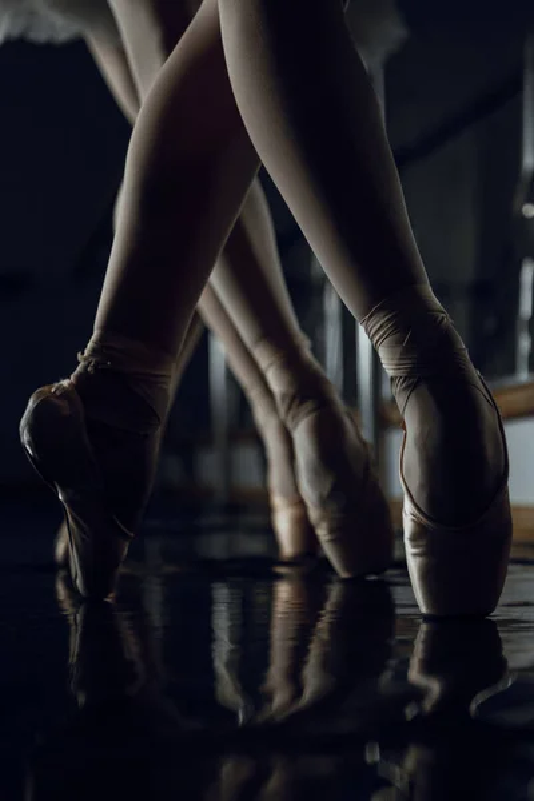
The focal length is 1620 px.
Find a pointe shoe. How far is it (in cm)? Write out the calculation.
Position in the image: (426, 540)
Endpoints: (410, 289), (469, 614)
Size in pixels = √((469 − 410)² + (614 − 289)²) = 330 px
Real size ≈ 23.0 cm
Distance = focal length × real size / size in pixels = 1620 × 23.0 / 330 = 112.9 cm
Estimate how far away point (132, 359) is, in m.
1.226
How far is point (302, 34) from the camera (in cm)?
112.0
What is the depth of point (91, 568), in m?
1.271
